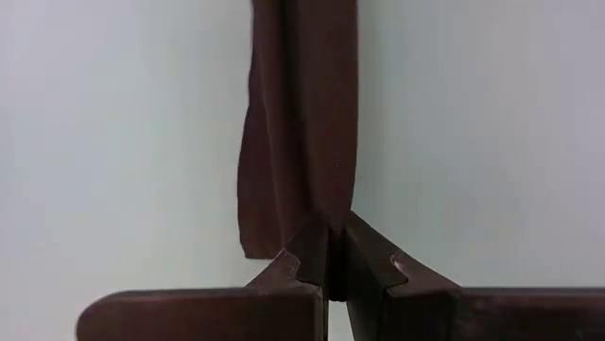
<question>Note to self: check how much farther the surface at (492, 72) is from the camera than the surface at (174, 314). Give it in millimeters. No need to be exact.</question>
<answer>118 mm.</answer>
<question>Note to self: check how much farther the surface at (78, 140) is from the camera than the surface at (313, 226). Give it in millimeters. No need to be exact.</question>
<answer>86 mm.</answer>
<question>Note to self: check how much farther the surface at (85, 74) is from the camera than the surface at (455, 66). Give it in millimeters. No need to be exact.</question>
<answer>25 mm.</answer>
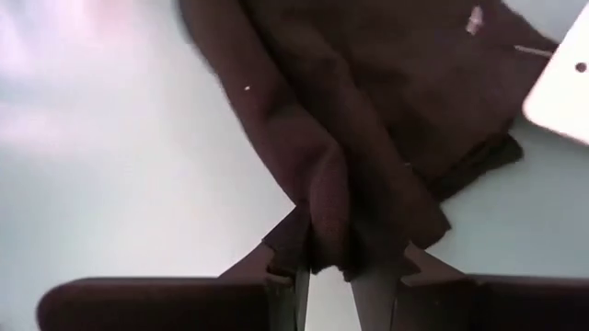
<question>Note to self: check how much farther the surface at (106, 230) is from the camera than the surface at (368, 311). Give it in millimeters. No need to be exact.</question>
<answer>157 mm.</answer>
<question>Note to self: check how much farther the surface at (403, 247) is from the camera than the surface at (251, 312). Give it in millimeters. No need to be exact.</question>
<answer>36 mm.</answer>
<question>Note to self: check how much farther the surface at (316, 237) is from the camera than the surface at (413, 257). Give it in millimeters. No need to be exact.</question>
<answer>23 mm.</answer>
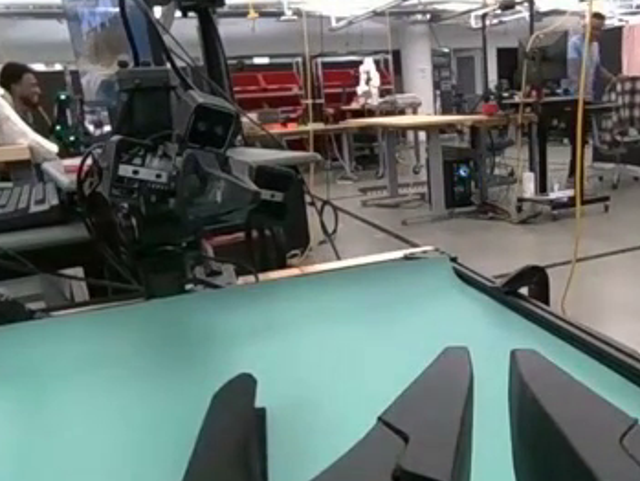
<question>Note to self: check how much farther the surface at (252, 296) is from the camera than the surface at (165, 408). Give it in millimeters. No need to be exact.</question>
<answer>239 mm.</answer>
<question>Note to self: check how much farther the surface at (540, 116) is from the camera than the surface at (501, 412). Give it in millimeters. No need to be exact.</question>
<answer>3339 mm.</answer>
